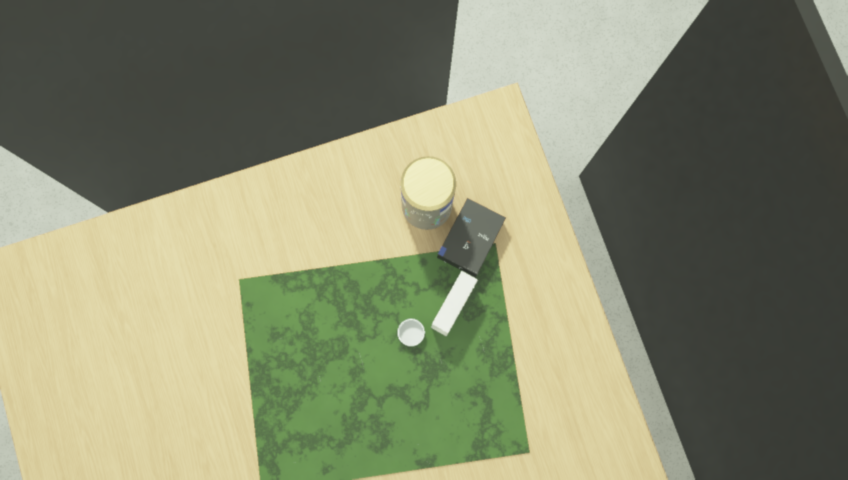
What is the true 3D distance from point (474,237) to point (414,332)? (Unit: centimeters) 14 centimetres
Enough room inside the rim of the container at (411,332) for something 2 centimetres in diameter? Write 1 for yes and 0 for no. 1
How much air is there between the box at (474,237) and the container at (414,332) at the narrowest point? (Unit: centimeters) 9 centimetres
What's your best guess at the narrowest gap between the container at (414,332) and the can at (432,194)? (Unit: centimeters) 12 centimetres
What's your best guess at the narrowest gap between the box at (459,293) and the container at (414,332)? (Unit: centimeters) 1 centimetre
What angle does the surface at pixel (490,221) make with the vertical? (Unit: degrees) 90 deg
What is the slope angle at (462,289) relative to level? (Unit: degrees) 0 deg
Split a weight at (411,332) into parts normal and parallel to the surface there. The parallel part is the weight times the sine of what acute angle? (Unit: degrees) 0 deg
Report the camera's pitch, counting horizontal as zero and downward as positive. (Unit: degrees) 79 deg
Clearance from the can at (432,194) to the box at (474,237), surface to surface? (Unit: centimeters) 1 centimetre
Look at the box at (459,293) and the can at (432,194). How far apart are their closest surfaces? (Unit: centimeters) 7 centimetres
